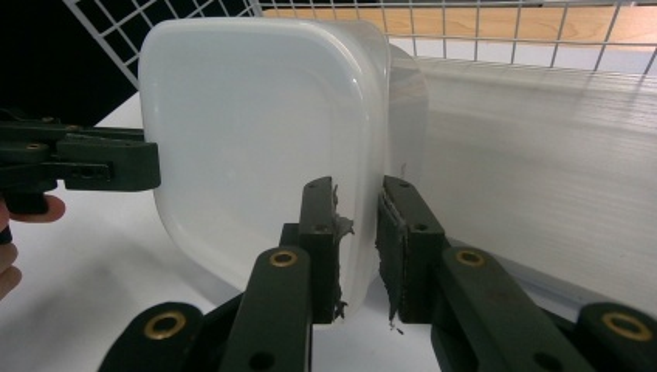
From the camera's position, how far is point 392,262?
0.084m

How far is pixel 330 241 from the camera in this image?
0.246ft

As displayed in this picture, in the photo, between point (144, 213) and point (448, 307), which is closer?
point (448, 307)

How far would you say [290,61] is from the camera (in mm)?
112

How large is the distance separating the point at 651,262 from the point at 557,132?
84 mm

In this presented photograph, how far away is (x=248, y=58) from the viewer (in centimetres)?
12.7

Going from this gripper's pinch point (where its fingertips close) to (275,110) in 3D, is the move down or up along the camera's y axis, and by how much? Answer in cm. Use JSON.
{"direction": "up", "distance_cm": 3.5}

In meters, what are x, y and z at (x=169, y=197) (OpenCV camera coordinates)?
(-0.085, 0.006, 0.181)

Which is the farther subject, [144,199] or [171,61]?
[144,199]

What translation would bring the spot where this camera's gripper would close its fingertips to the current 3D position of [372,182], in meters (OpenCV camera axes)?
(0.004, -0.008, -0.013)

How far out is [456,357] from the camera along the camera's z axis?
0.213 ft

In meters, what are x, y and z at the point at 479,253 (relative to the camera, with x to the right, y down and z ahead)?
(0.033, 0.015, 0.072)

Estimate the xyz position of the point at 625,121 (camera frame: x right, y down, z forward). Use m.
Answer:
(0.168, -0.036, 0.190)

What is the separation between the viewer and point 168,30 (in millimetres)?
151

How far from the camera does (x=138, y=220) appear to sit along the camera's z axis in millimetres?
283

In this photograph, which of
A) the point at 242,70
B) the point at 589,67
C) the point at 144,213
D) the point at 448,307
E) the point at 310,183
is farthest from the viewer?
the point at 144,213

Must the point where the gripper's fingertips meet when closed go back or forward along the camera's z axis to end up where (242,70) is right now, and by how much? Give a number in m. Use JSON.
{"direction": "forward", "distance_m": 0.020}

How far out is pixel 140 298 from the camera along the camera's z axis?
0.232 meters

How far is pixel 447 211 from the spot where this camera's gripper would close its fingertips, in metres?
0.094

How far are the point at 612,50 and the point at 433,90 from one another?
0.444 ft

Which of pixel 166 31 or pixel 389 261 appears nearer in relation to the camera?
pixel 389 261

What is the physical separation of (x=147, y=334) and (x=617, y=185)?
0.211 m

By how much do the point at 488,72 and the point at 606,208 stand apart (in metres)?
0.130

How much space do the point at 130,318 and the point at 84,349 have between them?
0.109ft

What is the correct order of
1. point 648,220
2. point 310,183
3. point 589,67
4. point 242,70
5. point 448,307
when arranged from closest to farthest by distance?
point 448,307 → point 310,183 → point 242,70 → point 648,220 → point 589,67

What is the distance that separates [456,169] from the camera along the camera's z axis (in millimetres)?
202

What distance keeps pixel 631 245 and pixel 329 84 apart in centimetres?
15.6
